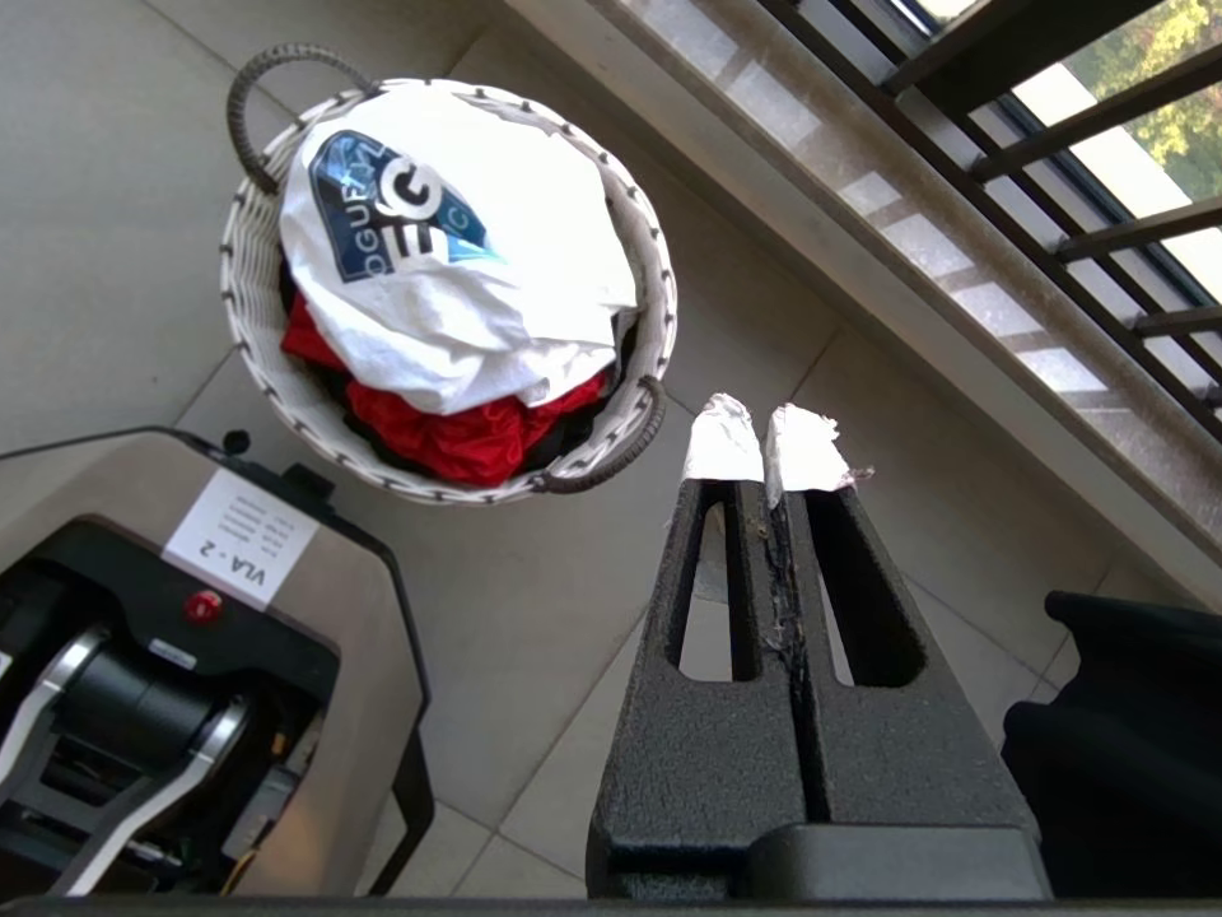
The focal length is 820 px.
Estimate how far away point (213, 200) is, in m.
1.140
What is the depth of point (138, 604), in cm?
83.1
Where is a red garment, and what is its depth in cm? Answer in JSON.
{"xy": [467, 443], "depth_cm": 77.2}
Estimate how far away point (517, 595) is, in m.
1.241
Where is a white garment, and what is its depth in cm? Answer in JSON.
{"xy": [462, 316], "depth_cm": 69.6}
